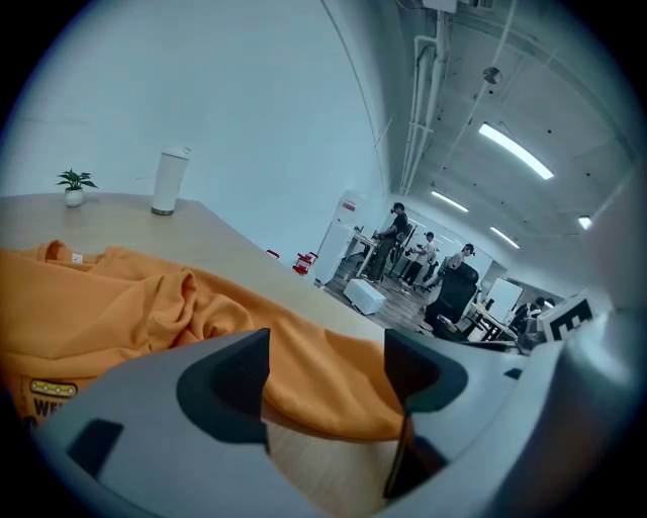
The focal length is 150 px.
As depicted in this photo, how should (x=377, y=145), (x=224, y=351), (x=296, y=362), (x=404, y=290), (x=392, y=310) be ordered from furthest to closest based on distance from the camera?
(x=404, y=290) > (x=392, y=310) > (x=377, y=145) > (x=296, y=362) > (x=224, y=351)

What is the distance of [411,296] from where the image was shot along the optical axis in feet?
11.166

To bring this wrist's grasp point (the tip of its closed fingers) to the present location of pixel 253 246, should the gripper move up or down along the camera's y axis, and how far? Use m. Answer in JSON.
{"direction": "up", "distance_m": 0.087}

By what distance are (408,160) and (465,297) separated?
2.855 metres

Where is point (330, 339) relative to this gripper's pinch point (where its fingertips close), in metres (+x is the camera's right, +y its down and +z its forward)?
(-0.002, 0.061, 0.091)

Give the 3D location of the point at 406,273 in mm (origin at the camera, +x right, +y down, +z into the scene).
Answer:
(2375, 453, 4166)

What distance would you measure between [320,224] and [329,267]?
0.600 meters

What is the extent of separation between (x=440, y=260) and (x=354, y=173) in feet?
13.403

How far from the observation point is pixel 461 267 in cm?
142.2

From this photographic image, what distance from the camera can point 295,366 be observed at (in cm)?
14.3

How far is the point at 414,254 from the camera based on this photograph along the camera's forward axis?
159.15 inches

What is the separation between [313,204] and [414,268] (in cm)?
386.8

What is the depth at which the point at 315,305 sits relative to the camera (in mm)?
286

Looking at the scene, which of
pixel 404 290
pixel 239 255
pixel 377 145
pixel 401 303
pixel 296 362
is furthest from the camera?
pixel 404 290

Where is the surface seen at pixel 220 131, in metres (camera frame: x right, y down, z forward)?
(-0.445, -0.540, 0.457)

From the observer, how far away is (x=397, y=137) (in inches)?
96.98

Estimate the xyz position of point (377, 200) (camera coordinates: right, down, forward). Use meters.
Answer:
(1.281, -1.429, 3.553)

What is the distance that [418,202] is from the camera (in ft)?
13.639

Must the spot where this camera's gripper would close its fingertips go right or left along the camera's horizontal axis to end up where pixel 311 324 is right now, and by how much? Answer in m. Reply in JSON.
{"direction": "left", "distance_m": 0.029}

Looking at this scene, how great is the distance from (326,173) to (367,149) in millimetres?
961

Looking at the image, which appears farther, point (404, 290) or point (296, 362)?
point (404, 290)

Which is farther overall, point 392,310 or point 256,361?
point 392,310

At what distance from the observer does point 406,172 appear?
128.70 inches

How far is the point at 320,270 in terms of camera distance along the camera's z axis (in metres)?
2.062

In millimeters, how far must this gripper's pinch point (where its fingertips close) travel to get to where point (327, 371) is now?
87

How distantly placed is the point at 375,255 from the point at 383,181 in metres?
1.757

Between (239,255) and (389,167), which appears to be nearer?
(239,255)
